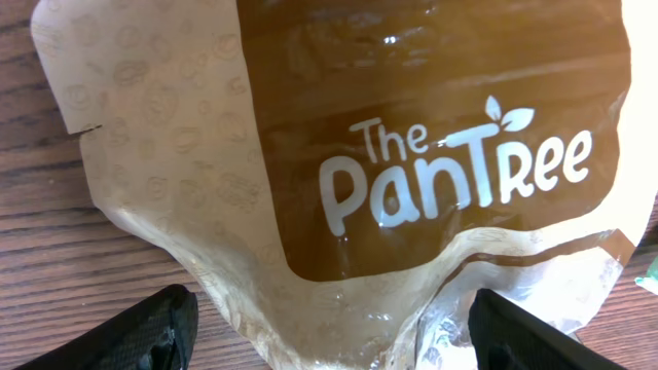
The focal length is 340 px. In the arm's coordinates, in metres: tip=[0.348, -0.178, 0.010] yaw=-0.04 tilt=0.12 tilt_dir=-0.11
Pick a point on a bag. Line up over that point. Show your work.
Bag: pixel (331, 321)
Where the gripper would land: (326, 303)
Offset right in the picture ≈ 0.001 m
Offset up in the picture ≈ 0.001 m
Picture right, in the arm's axes = (cos(yaw), sin(yaw)) = (cos(-0.04), sin(-0.04)) = (0.999, -0.040)
Picture up, in the arm's axes = (-sin(yaw), cos(yaw)) = (0.040, 0.999)
Move = offset right × picture right + offset up × picture up = 0.001 × (0.999, -0.040) + 0.001 × (0.040, 0.999) = (0.001, 0.001) m
Target = tip + move = (0.348, -0.178) + (0.001, 0.001) = (0.349, -0.177) m
Distance to move = √(0.001² + 0.001²) = 0.001 m
Lined up to begin with (within 0.02 m)? 0.001 < 0.02, so yes
